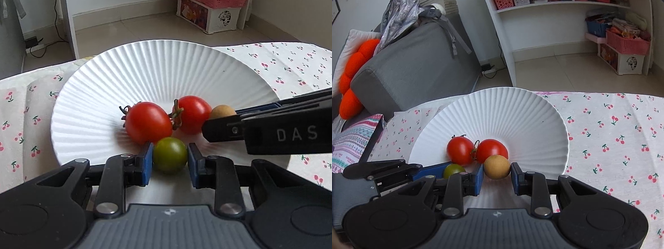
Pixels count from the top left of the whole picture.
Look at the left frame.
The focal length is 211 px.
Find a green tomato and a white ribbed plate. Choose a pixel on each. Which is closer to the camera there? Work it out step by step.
Green tomato: at (171, 154), depth ≈ 13.9 cm
White ribbed plate: at (164, 72), depth ≈ 23.8 cm
Depths: 13.9 < 23.8
Closer: green tomato
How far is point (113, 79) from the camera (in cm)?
21.4
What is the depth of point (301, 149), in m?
0.07
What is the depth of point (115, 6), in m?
1.12
